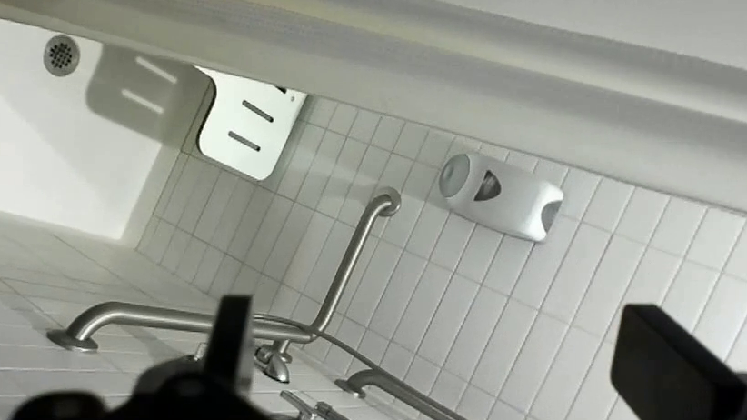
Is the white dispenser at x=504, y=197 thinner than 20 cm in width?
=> yes
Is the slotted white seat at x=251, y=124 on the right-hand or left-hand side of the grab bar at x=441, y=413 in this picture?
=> left
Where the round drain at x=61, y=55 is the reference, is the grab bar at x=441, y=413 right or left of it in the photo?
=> right
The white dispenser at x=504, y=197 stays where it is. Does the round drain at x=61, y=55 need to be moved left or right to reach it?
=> right
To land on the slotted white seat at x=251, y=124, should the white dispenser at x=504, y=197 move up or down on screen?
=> up
